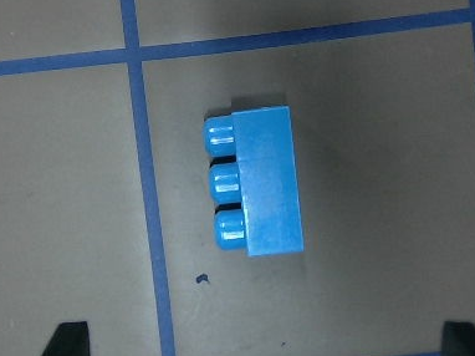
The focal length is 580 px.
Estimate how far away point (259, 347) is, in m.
0.412
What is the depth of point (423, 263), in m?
0.409
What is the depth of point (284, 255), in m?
0.409
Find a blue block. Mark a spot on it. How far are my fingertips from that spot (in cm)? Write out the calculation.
Where the fingertips would meet: pixel (269, 331), depth: about 16.0 cm
Blue block: pixel (255, 184), depth: about 37.4 cm
Ahead = object depth - fingertip depth = 37.4 - 16.0 = 21.4 cm
Right of the fingertips: about 0.8 cm
Down from the fingertips: about -1.8 cm
Straight-line distance = sqrt(ahead^2 + right^2 + down^2) = sqrt(21.4^2 + 0.8^2 + (-1.8)^2) = 21.5 cm
